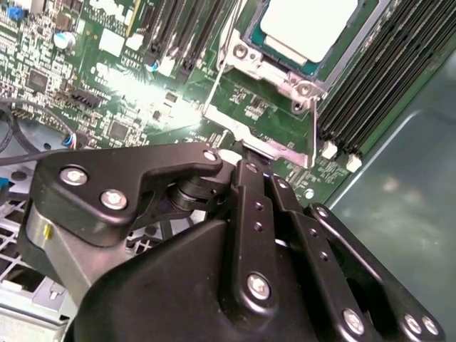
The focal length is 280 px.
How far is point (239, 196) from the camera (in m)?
0.10
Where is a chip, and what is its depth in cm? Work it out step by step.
Location: (37, 82)
Opposite edges: (29, 78), (46, 83)
Span in the image = sqrt((46 - 29)^2 + (83 - 78)^2) = 18 px
Real span ≈ 1.1 cm
Distance from the camera = focal length * real span / span in the image = 280 * 1.1 / 18 = 17.1 cm
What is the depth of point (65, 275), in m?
0.07
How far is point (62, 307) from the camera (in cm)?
16.3
